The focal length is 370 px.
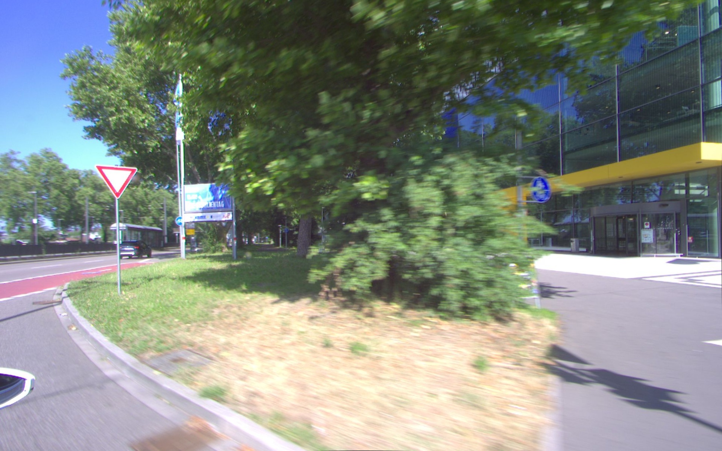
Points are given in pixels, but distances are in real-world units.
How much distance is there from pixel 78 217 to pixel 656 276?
303 feet

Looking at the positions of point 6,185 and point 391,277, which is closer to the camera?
point 391,277

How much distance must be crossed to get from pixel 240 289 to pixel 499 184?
6.15 metres

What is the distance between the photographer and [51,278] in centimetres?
1446

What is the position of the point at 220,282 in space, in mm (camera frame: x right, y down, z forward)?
(-3872, 1329, 10120)

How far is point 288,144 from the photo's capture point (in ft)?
21.4

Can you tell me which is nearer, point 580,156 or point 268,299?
point 268,299

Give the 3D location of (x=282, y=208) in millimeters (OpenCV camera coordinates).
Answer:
(-1274, -375, 6002)

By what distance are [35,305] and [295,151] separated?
7421mm

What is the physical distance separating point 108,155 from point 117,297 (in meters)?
29.5

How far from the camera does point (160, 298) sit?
800 centimetres

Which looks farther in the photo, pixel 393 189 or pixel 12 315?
pixel 12 315

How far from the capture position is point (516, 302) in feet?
20.3

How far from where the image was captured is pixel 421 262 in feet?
17.7

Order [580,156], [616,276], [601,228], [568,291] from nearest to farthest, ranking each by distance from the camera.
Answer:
[568,291]
[616,276]
[601,228]
[580,156]

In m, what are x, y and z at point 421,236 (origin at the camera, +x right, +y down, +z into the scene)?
(0.89, 0.07, 5.43)

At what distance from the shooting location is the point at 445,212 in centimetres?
547

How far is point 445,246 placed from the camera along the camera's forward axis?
534cm

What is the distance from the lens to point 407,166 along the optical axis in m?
5.72

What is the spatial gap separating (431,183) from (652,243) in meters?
20.9

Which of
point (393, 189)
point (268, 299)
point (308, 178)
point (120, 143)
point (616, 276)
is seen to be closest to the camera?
point (393, 189)

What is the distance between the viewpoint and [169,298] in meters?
8.08

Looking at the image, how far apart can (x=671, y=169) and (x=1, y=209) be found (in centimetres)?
9198
